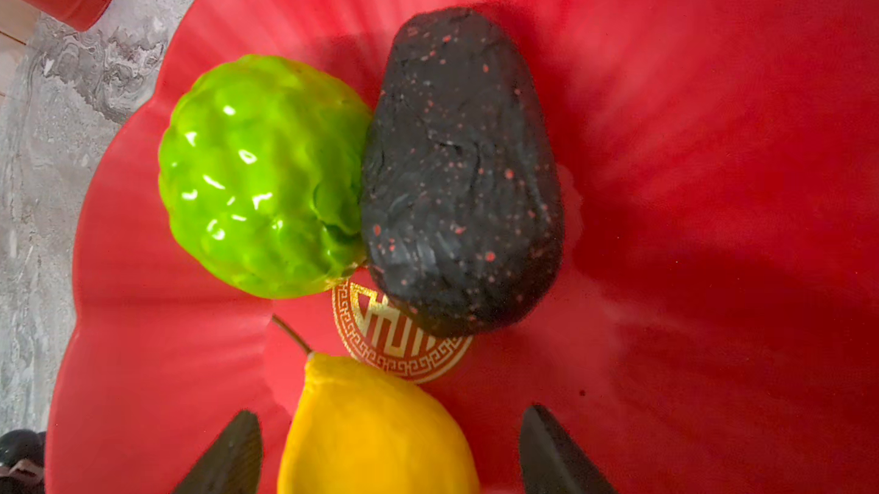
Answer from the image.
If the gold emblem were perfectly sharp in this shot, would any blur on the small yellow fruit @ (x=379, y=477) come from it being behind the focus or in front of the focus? In front of the focus
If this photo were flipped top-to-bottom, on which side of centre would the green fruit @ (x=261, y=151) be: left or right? Left
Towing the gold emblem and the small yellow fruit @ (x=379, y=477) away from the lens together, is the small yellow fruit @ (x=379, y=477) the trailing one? Yes
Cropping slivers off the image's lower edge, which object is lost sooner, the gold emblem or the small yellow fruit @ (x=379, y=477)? The small yellow fruit
